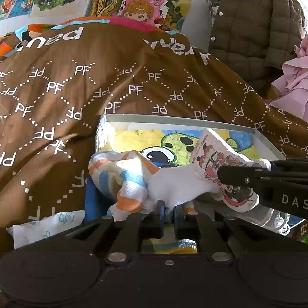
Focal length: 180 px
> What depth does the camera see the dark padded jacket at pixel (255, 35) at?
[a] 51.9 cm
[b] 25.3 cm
[a]
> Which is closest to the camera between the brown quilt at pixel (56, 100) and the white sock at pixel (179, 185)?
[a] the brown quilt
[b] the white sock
[b]
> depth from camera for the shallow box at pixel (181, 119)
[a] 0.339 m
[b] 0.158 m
[a]
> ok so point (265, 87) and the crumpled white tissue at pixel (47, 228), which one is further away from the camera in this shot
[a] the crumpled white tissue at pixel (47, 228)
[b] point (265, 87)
[b]
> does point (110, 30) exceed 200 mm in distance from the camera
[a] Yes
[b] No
[a]
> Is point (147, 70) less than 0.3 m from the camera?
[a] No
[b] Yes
[a]
